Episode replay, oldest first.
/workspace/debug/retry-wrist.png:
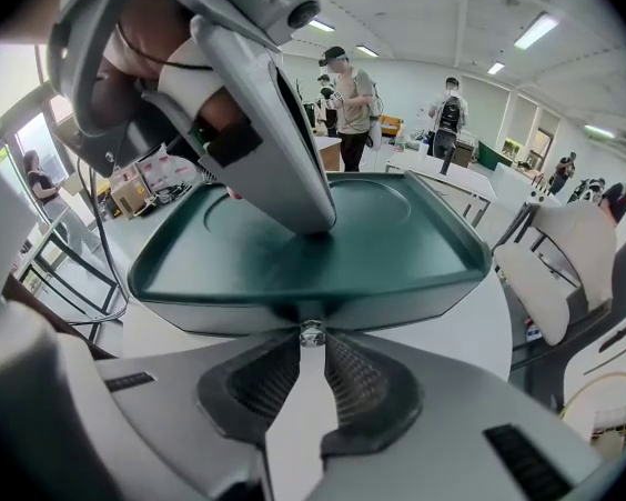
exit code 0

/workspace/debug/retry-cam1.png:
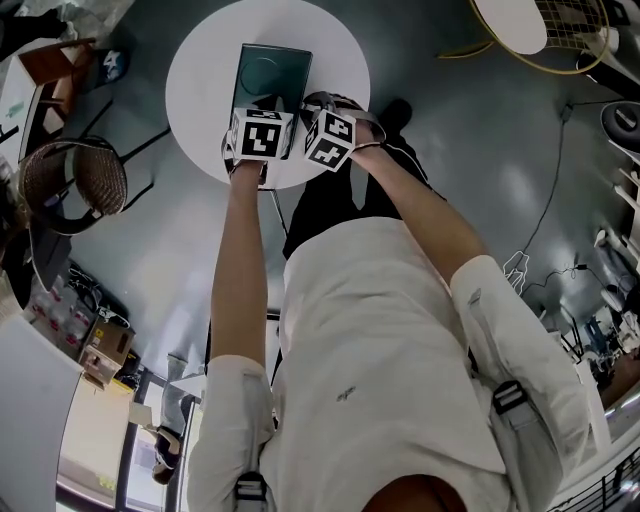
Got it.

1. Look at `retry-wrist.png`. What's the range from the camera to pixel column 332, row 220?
9.9 centimetres
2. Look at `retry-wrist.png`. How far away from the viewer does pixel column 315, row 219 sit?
9.5 centimetres
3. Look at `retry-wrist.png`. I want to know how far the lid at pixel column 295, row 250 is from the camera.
10.6 centimetres
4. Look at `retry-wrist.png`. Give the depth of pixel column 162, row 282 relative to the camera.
10.2 centimetres
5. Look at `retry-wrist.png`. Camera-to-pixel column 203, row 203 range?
14.7 centimetres
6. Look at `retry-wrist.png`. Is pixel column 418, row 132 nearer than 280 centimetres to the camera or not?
Nope
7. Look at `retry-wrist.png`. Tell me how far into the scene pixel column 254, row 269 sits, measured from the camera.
9.8 centimetres
